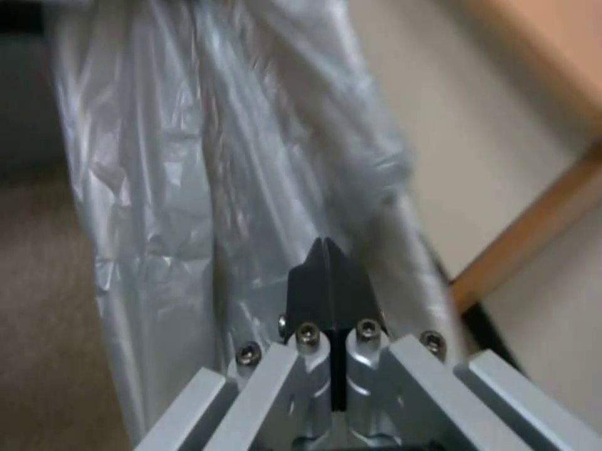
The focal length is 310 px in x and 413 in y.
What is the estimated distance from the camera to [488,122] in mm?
254

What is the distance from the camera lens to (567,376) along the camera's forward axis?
0.53 metres

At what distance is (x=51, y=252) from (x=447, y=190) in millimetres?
554

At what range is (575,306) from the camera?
1.652ft

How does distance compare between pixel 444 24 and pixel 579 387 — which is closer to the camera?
pixel 444 24

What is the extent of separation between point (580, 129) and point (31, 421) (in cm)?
58.1

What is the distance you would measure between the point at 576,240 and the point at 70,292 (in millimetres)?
785

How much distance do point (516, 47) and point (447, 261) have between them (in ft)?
0.52

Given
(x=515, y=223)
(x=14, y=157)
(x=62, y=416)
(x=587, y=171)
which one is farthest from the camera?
(x=14, y=157)

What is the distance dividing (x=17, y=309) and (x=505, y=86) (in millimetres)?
602

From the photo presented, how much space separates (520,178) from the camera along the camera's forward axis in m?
0.24

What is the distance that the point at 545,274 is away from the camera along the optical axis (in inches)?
20.93

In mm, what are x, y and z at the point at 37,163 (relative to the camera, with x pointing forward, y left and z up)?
(513, 448, 82)

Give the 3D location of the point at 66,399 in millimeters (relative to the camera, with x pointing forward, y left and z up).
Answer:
(386, 300, -165)

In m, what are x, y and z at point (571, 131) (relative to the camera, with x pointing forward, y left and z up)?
(0.204, -0.183, 0.049)

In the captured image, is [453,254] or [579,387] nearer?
[453,254]

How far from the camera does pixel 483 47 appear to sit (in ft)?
0.80

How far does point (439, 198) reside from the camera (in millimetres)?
309

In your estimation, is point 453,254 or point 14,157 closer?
point 453,254

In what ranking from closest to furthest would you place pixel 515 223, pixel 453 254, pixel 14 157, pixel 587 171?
pixel 587 171 → pixel 515 223 → pixel 453 254 → pixel 14 157

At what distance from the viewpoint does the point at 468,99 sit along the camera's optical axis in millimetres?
264

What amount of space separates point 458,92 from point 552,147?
0.08 metres

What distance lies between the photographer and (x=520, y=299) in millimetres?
576
